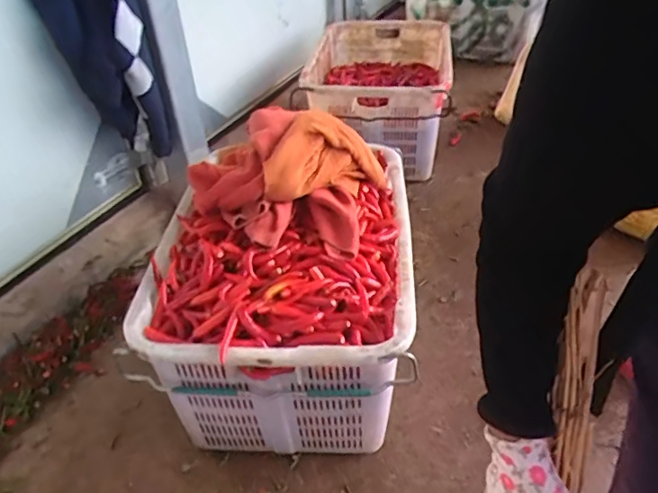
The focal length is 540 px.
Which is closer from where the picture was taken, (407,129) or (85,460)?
(85,460)

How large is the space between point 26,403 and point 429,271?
1034mm

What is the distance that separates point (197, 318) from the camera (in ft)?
2.948

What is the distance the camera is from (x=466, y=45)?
2.722m

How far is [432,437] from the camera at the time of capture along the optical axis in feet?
3.639

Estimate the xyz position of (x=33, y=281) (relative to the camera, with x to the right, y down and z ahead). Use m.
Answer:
(-0.717, 0.084, 1.307)

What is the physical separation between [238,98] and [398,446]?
4.510 ft

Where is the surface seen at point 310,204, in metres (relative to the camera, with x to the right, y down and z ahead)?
(-0.034, -0.079, 1.015)

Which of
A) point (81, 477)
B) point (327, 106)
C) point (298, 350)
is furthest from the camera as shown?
point (327, 106)

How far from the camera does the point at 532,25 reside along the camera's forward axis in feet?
8.578

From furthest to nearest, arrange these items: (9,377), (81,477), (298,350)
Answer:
(9,377) → (81,477) → (298,350)

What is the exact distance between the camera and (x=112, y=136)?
135.2 centimetres

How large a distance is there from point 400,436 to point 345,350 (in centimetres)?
38.8

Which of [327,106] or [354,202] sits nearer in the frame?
[354,202]

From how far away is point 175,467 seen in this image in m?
1.072

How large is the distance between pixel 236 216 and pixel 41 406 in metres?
0.609

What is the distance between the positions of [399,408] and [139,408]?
0.564 metres

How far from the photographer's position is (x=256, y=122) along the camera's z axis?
41.66 inches

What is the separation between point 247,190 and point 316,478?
0.573 metres

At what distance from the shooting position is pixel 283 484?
1.040 metres

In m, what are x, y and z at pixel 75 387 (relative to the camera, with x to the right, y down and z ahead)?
(-0.575, 0.319, 1.221)

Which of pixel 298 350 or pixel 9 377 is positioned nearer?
pixel 298 350

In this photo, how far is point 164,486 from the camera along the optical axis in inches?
41.10
